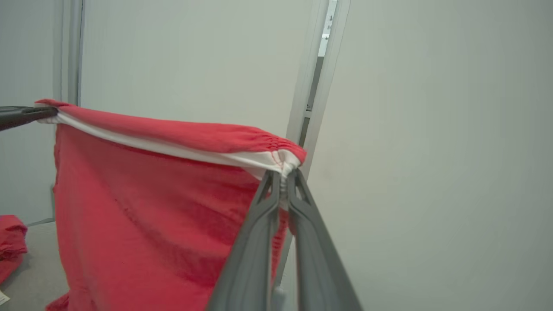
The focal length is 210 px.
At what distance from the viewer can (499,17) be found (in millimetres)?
374

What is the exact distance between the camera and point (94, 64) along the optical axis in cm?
77.6

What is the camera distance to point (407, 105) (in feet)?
1.553

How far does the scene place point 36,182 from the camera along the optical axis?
85.7 centimetres

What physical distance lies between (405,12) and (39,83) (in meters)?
1.186

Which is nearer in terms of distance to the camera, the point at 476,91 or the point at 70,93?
the point at 476,91

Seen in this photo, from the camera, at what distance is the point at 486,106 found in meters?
0.424

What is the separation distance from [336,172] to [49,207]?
121.3 cm

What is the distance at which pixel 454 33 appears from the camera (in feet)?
1.408

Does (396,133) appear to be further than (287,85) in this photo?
No

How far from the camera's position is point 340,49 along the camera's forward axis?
0.509 metres

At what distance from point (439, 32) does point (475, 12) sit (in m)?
0.067

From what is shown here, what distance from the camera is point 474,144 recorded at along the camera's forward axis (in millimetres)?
435

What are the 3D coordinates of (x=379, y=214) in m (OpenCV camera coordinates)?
(0.247, 0.144, 0.510)

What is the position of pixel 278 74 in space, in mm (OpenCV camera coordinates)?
(7, -214, 570)

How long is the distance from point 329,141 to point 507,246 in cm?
43.3

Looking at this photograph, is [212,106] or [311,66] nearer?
[311,66]
